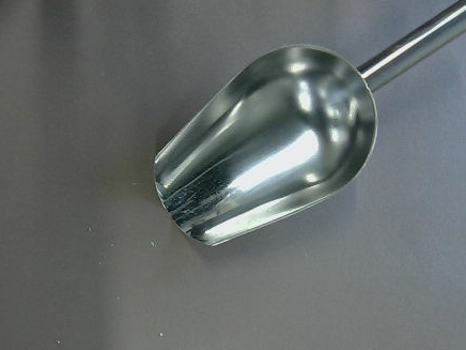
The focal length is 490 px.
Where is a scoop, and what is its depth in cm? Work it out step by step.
Location: (268, 141)
Edges: (293, 45), (369, 154)
Span in pixels = sqrt((369 - 293)**2 + (154 - 45)**2) = 133 px
Physical span ~ 8.1 cm
Distance = focal length * physical span / span in pixels = 490 * 8.1 / 133 = 29.8 cm
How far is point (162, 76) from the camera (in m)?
0.340
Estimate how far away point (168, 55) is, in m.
0.340
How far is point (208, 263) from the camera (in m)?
0.343
